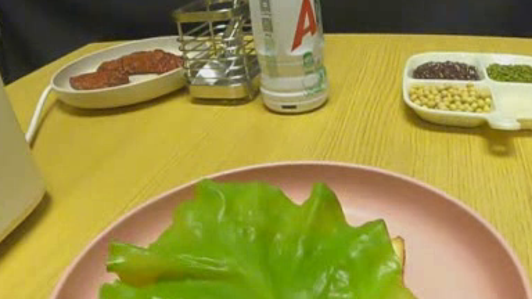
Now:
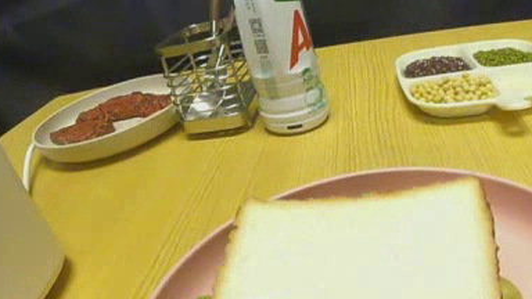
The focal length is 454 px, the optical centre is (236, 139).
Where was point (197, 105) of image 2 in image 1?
[205, 72]
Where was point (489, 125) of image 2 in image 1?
[477, 139]
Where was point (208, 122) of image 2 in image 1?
[211, 89]
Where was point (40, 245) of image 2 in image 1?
[22, 182]
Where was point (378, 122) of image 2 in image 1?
[372, 116]
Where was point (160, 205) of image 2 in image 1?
[142, 162]
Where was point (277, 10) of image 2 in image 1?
out of view
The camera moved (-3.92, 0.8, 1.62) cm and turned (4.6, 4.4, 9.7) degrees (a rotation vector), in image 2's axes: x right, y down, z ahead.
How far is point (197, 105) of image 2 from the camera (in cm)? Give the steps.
Match in image 1: (205, 72)
Lens distortion: too large to triangulate
Estimated depth ~ 44.9 cm
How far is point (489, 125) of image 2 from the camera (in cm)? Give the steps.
Match in image 1: (477, 139)
Lens distortion: too large to triangulate
Estimated depth ~ 32.6 cm
